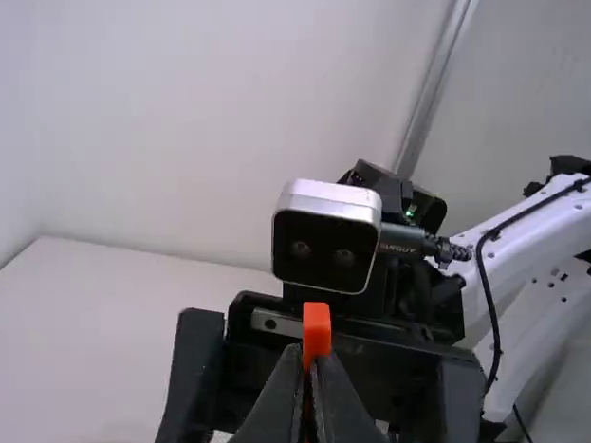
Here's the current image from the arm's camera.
> please estimate depth for the spot at pixel <514, 196>
Measure in cm. Leave out the unit.
95.3
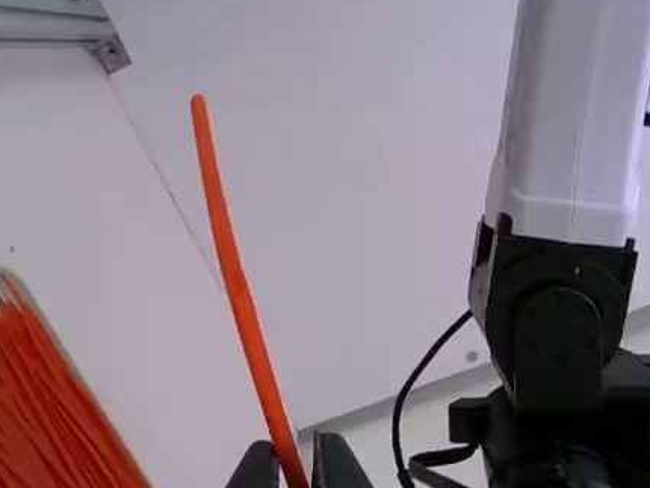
> please estimate depth for the spot at pixel <374, 12>
Measure in cm. Leave out the unit.
75.1
